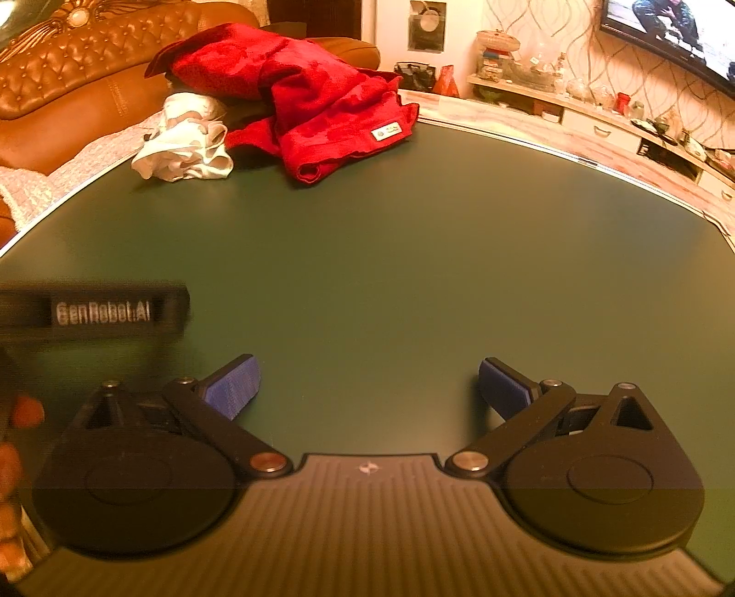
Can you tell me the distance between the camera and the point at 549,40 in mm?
1523

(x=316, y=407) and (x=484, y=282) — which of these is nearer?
(x=316, y=407)

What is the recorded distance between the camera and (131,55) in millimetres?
919

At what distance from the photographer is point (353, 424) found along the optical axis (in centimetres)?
14.9

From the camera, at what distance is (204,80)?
0.312m

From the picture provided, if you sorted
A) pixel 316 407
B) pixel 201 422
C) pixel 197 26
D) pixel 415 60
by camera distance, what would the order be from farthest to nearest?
pixel 415 60, pixel 197 26, pixel 316 407, pixel 201 422

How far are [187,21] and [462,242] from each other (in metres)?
1.821

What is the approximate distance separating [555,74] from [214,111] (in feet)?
6.874

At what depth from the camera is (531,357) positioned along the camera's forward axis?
0.569 ft

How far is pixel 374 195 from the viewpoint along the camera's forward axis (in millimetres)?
295

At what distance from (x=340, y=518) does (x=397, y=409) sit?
11.4 cm

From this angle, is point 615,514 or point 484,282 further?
point 484,282

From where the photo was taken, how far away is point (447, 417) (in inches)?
5.93

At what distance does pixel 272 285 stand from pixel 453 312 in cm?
11.4

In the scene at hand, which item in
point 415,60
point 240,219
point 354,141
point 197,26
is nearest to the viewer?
point 240,219

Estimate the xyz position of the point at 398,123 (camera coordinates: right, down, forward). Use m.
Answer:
(0.037, -0.200, 0.384)

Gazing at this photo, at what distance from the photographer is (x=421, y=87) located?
1941mm

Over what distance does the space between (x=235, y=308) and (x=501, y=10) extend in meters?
2.453

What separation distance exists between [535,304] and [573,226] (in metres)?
0.124

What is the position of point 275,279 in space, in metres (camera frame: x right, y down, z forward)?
(-0.060, -0.006, 0.218)

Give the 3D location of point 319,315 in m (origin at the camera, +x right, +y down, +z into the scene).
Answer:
(-0.028, 0.016, 0.196)

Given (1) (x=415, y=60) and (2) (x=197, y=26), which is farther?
(1) (x=415, y=60)

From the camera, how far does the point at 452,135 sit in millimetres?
419
